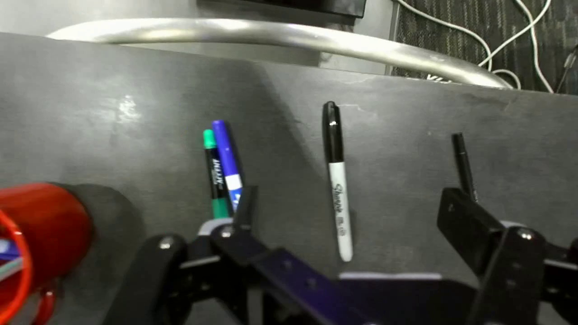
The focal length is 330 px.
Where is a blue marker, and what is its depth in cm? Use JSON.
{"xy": [219, 125], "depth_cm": 27.0}
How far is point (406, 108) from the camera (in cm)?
28.1
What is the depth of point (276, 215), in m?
0.29
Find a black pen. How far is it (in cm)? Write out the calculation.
Location: (332, 118)
Endpoints: (329, 101), (344, 261)
Span in the image = √((344 − 329)² + (261 − 101)²) = 161 px
Real span ≈ 13.5 cm
Depth = focal length × real span ÷ span in the image = 330 × 13.5 ÷ 161 = 27.7 cm
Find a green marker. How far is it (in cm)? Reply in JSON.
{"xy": [211, 152], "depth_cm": 27.2}
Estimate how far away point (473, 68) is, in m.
0.36
